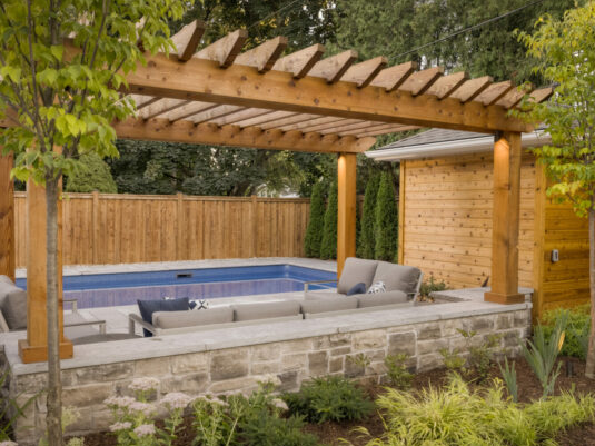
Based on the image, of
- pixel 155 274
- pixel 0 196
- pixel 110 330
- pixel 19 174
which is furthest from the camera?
pixel 155 274

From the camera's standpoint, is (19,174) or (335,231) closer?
(19,174)

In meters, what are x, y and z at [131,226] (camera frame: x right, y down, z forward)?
(-4.13, 0.08, 14.00)

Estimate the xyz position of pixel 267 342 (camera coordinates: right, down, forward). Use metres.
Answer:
(-0.23, 0.91, 4.30)

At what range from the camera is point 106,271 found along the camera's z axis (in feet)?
40.6

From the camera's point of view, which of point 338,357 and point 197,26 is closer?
point 197,26

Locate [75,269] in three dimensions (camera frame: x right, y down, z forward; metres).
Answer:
(-4.98, 1.05, 12.57)

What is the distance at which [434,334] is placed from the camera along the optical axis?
206 inches

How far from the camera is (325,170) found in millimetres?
18376

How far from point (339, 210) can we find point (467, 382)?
373cm

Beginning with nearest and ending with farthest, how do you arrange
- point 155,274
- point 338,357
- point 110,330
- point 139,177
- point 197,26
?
1. point 197,26
2. point 338,357
3. point 110,330
4. point 155,274
5. point 139,177

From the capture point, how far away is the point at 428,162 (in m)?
8.61

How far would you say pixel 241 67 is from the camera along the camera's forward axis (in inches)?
160

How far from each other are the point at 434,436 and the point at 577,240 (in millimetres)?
4654

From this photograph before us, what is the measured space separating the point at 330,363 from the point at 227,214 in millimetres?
10971

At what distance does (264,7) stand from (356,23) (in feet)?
11.0

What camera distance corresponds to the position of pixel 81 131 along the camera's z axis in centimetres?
242

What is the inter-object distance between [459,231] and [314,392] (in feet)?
15.6

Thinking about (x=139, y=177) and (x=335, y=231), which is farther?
(x=139, y=177)

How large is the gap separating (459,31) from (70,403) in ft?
42.1

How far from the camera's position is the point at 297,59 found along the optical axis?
13.6ft

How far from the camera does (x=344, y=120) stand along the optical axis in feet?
20.5

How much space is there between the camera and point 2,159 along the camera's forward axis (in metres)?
5.81
